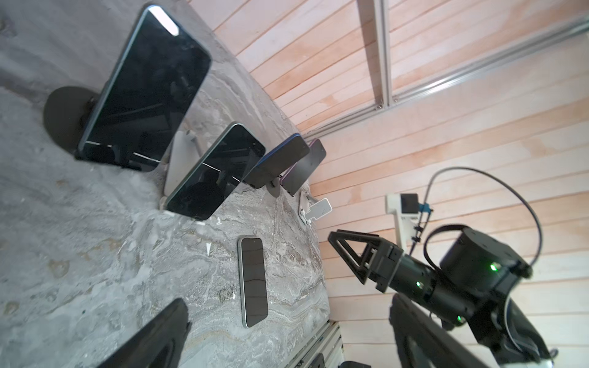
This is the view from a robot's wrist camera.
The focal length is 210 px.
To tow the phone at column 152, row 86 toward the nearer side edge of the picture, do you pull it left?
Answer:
yes
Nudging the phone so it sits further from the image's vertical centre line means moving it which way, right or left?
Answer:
left
